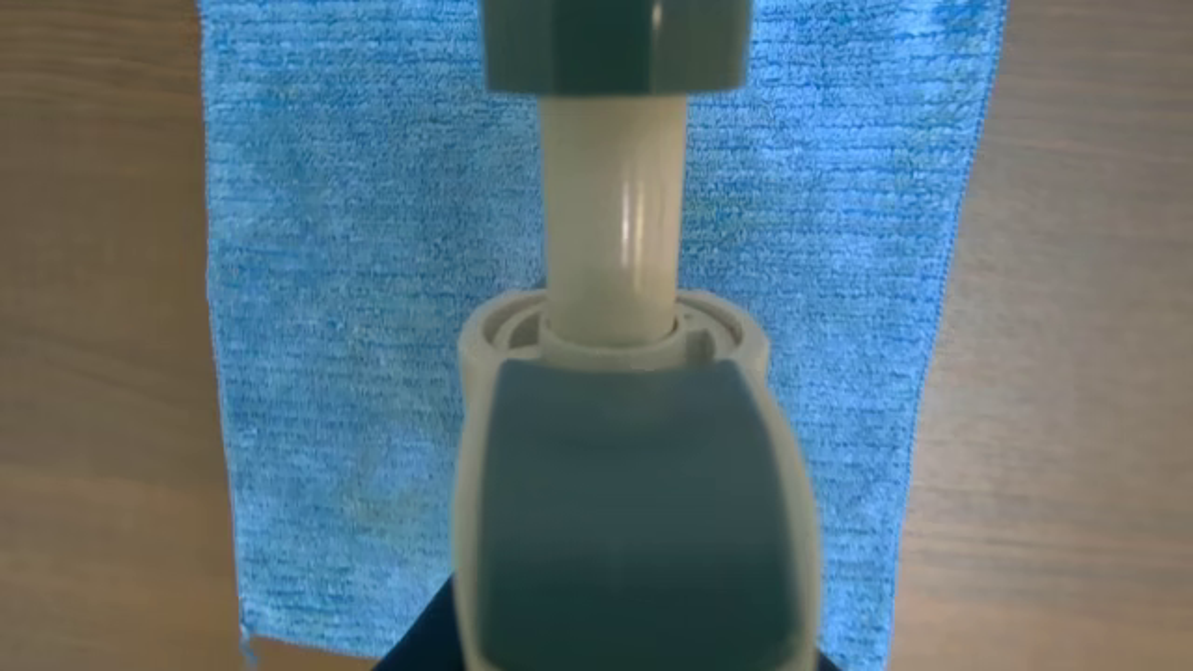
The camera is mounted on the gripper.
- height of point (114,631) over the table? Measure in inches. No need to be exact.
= 0
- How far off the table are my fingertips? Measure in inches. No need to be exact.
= 6
